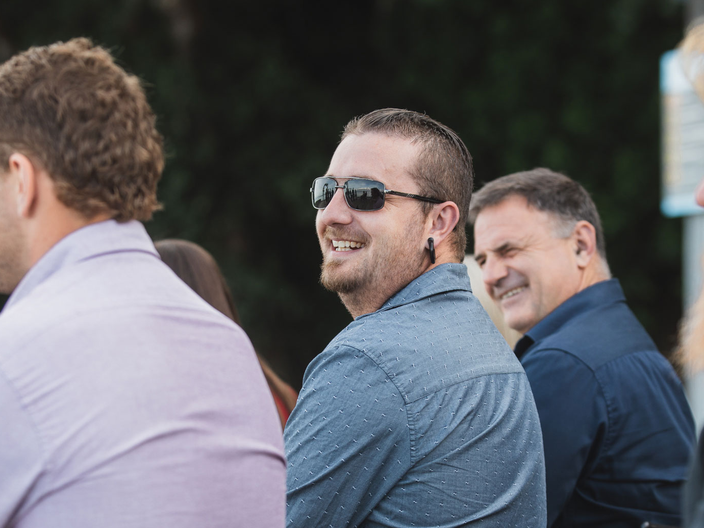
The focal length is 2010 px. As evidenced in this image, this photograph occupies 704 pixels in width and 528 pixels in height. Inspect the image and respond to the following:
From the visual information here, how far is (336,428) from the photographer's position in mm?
4171

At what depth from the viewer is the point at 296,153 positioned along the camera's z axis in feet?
84.3

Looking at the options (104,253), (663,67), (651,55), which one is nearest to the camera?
(104,253)

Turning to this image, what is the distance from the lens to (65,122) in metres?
3.72

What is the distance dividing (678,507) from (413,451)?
58.5 inches

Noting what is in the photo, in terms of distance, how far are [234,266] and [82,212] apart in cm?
2078

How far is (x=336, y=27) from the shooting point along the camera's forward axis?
28.7m

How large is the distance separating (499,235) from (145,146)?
3059mm

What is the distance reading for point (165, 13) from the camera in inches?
969

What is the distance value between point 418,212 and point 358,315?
327mm

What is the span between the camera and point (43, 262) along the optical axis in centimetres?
366

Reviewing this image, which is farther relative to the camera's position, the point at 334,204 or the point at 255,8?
the point at 255,8

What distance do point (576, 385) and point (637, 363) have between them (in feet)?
0.94

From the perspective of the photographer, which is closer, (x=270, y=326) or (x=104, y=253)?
(x=104, y=253)

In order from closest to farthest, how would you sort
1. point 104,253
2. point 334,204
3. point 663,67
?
1. point 104,253
2. point 334,204
3. point 663,67

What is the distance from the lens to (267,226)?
26.6m

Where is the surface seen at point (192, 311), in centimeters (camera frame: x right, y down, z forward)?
(-29, 9, 363)

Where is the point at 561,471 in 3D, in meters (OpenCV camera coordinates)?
(0.56, 0.55, 5.31)

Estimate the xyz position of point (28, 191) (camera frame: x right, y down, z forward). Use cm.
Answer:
(-60, -13, 369)

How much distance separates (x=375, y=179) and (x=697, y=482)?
278cm

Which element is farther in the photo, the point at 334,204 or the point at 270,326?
the point at 270,326

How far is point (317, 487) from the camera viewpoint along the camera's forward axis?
13.6ft

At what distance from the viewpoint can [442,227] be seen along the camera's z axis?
5.36 metres
